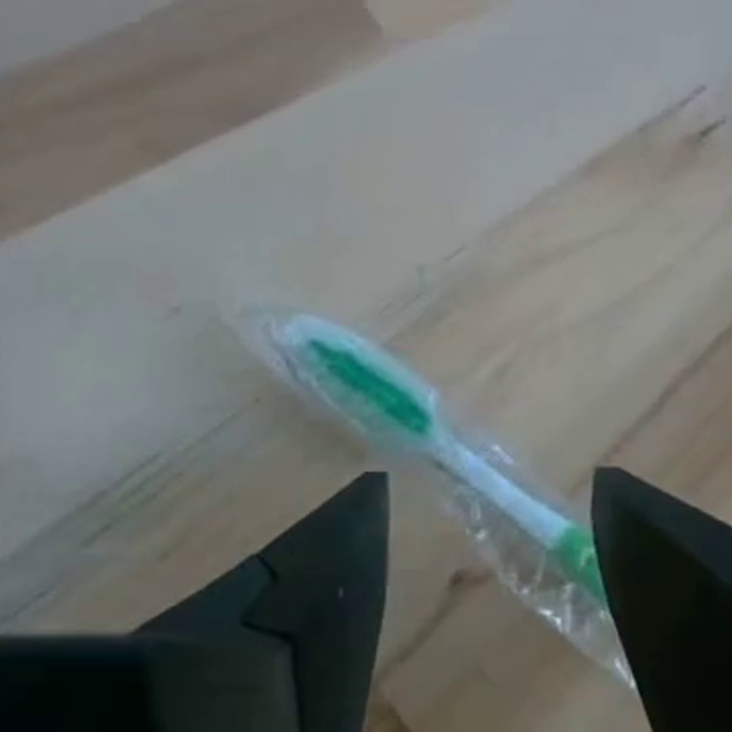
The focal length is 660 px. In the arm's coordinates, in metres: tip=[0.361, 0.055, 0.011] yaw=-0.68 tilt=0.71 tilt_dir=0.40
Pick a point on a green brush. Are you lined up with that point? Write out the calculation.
Green brush: pixel (393, 407)
Going straight down, the gripper lands at: (447, 497)
Offset right in the image: about -0.013 m
Offset up in the image: about 0.016 m
Image right, in the arm's axes = (cos(yaw), sin(yaw)) = (cos(-0.68), sin(-0.68)) = (0.778, -0.629)
Image up, in the arm's axes = (-sin(yaw), cos(yaw)) = (0.629, 0.778)
Move = offset right * image right + offset up * image up = -0.013 * (0.778, -0.629) + 0.016 * (0.629, 0.778) = (0.000, 0.021) m
Goal = tip + move = (0.361, 0.055) + (0.000, 0.021) = (0.361, 0.076) m
Distance to move = sqrt(0.000^2 + 0.021^2) = 0.021 m
Lined up (within 0.02 m)? 0.021 >= 0.02, so no
